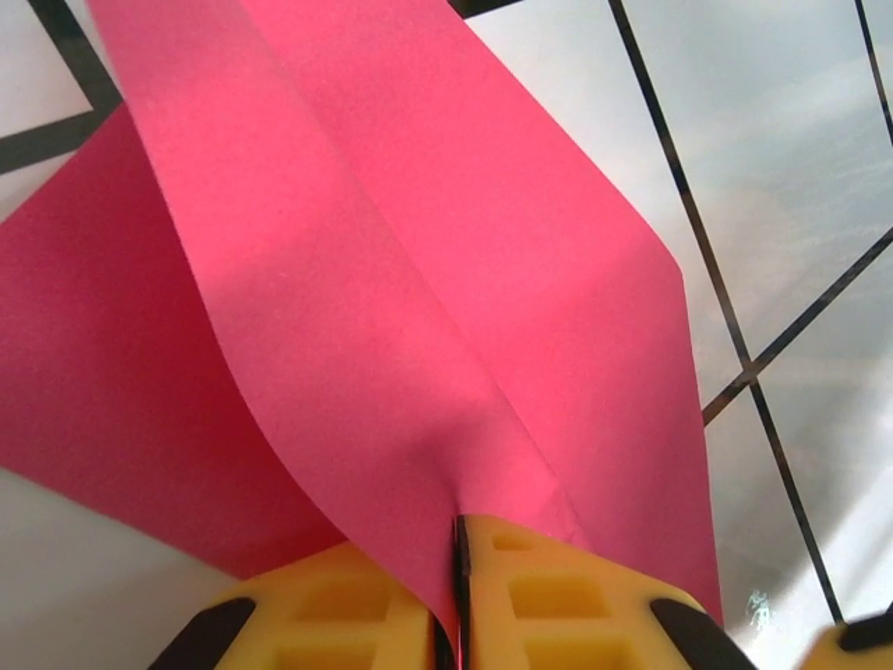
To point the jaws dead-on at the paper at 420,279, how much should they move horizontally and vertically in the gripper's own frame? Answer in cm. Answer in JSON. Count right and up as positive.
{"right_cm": -0.5, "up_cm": 4.1}
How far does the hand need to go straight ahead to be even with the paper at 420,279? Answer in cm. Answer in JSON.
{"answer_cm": 1.6}
